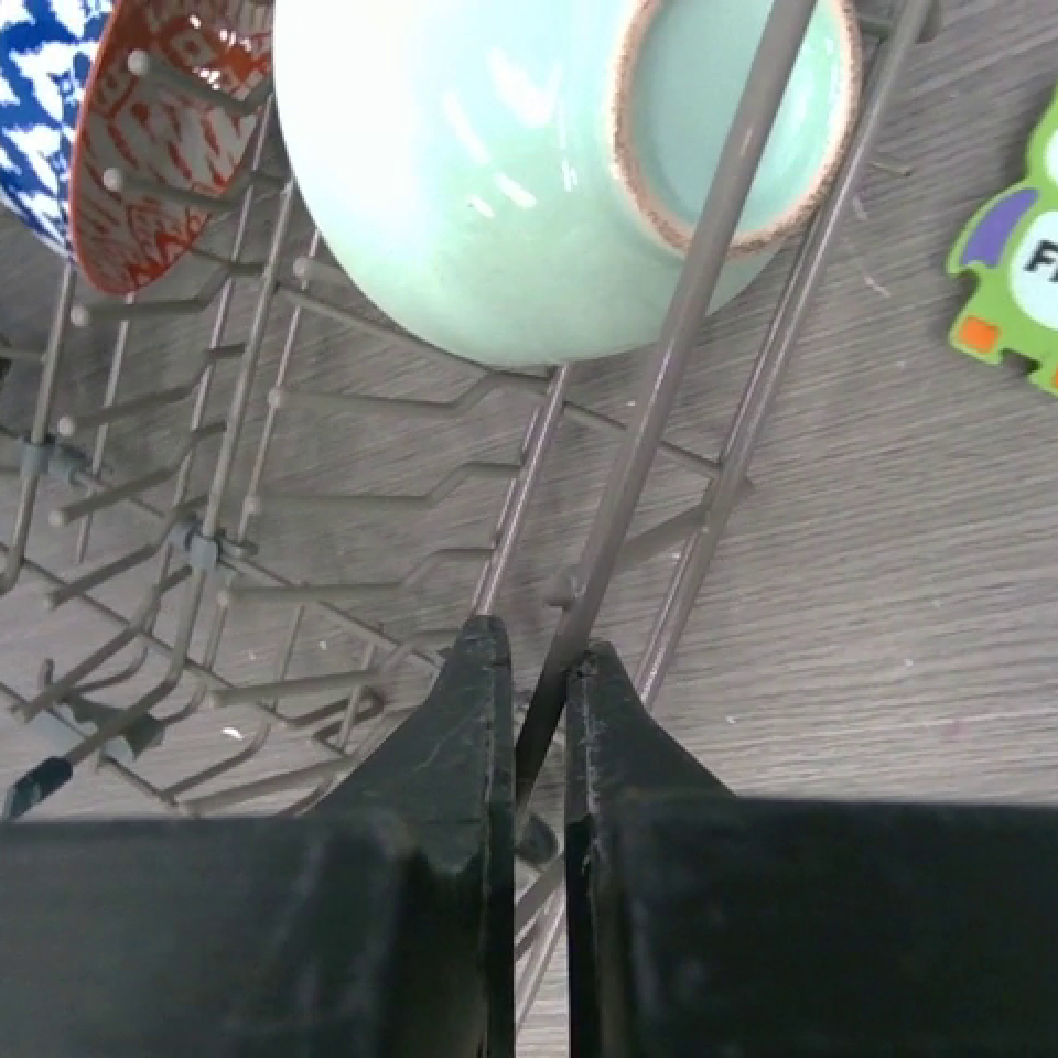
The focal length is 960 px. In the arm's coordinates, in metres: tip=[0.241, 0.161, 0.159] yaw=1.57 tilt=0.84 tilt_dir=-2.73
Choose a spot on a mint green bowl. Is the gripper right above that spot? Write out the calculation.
Mint green bowl: at (505, 126)
Spot straight below the gripper: (757, 545)
Offset right in the picture ≈ -0.007 m
Offset up in the picture ≈ 0.081 m
Picture right, in the arm's axes = (cos(yaw), sin(yaw)) = (cos(1.57), sin(1.57)) = (0.001, 1.000)
Picture up, in the arm's axes = (-sin(yaw), cos(yaw)) = (-1.000, 0.001)
Move = offset right × picture right + offset up × picture up = -0.007 × (0.001, 1.000) + 0.081 × (-1.000, 0.001) = (-0.081, -0.007) m
Target = tip + move = (0.241, 0.161) + (-0.081, -0.007) = (0.160, 0.154) m
Length of the move = √((-0.081)² + (-0.007)²) = 0.081 m
Lined up (within 0.02 m)? 0.081 ≥ 0.02, so no
